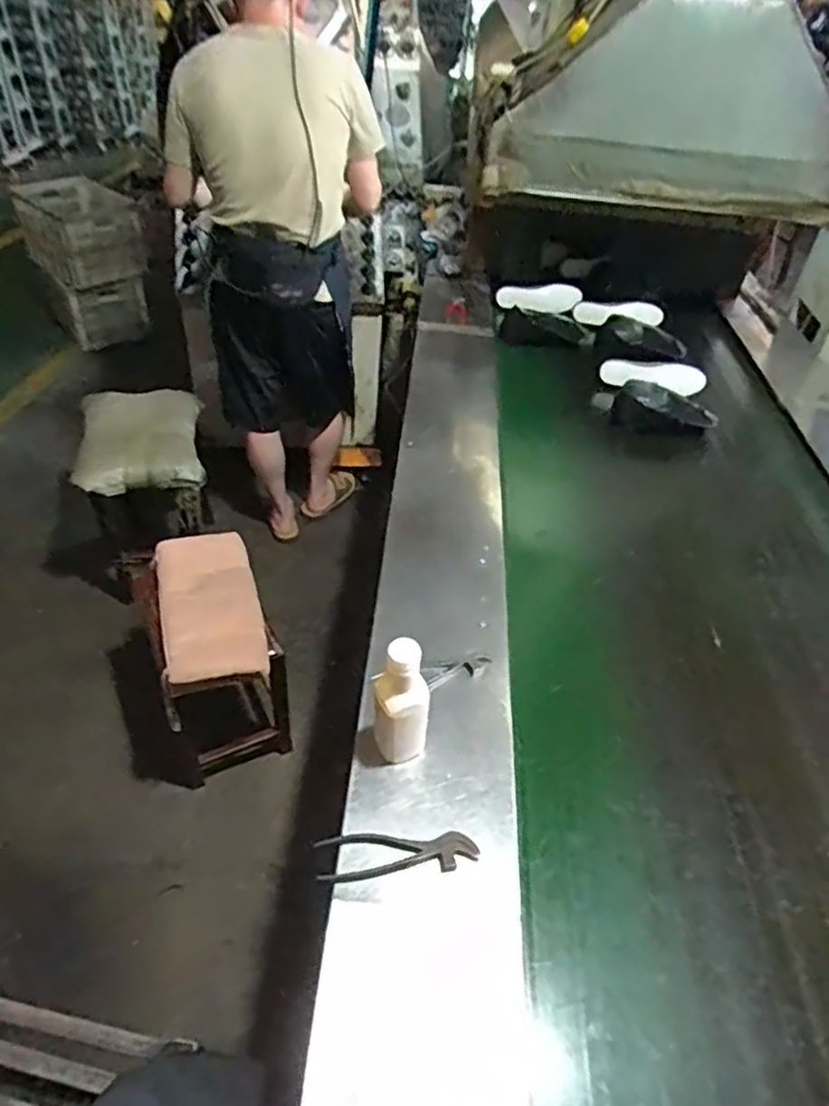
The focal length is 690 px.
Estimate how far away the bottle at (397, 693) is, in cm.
87.5
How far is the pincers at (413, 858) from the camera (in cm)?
82.5
